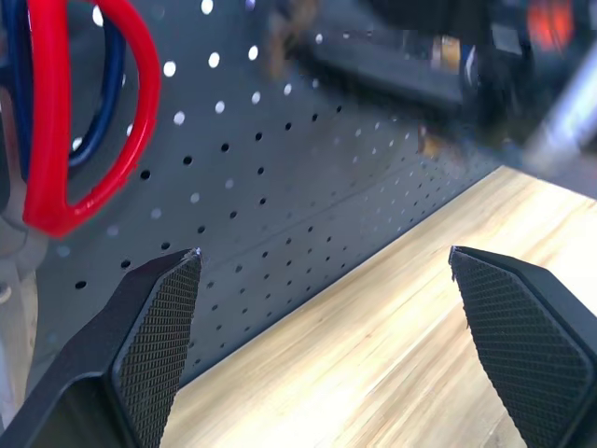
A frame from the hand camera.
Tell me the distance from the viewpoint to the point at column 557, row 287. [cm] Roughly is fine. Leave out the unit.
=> 7
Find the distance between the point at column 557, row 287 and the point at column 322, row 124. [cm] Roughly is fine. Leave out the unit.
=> 19
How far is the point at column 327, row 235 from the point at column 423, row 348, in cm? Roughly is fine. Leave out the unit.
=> 12
